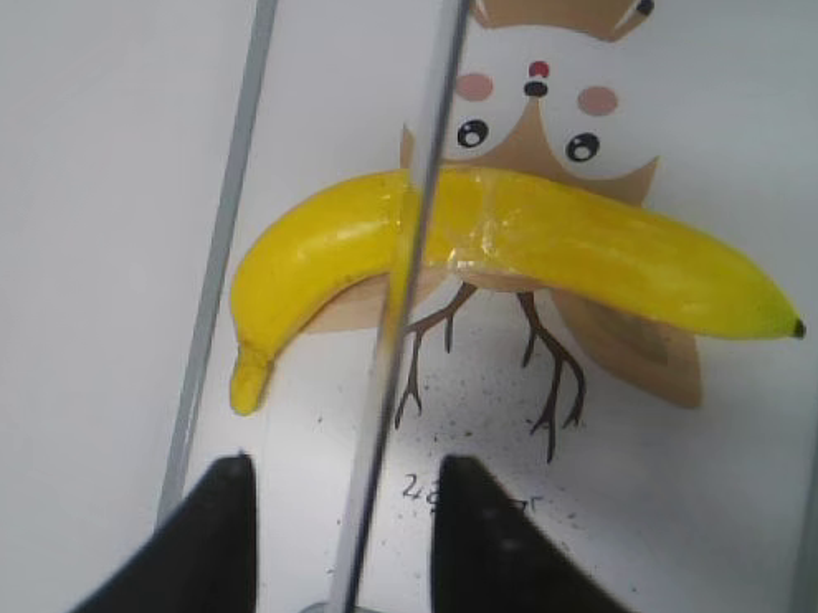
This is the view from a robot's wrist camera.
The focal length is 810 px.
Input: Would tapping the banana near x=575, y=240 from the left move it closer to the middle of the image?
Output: no
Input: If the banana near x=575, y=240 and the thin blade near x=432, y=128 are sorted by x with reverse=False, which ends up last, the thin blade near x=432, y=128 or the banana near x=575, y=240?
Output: the banana
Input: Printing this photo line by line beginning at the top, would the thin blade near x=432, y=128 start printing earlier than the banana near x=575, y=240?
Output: yes
